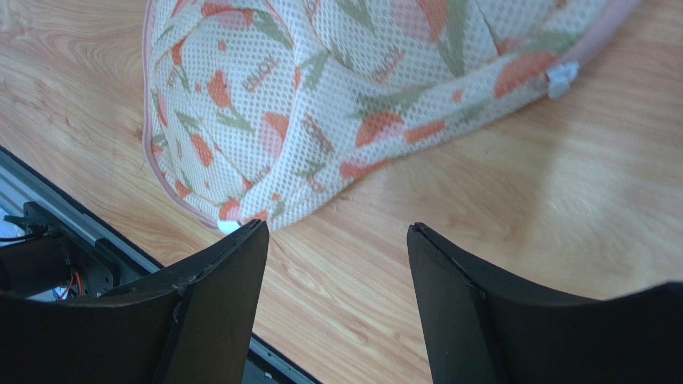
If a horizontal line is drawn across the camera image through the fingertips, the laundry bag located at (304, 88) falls above it.
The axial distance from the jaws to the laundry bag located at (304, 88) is 74 millimetres.
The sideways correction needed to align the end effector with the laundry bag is 16 millimetres to the left.
